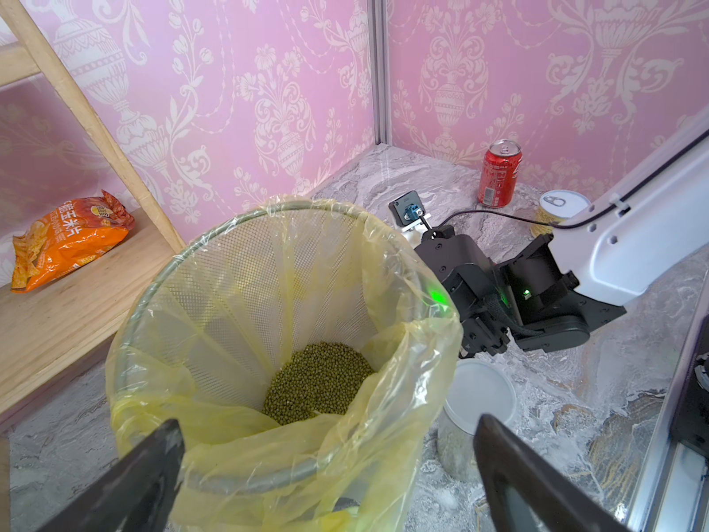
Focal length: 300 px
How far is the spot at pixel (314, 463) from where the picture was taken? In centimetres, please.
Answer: It's roughly 15.3 centimetres from the lens.
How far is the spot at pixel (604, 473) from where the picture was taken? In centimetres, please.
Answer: It's roughly 36.1 centimetres from the lens.
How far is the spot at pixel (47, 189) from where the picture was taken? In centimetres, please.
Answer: It's roughly 41.4 centimetres from the lens.
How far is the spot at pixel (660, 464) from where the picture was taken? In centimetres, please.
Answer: It's roughly 36.2 centimetres from the lens.
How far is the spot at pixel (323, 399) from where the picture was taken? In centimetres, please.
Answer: It's roughly 41.7 centimetres from the lens.
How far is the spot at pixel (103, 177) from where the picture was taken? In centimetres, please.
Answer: It's roughly 45.9 centimetres from the lens.
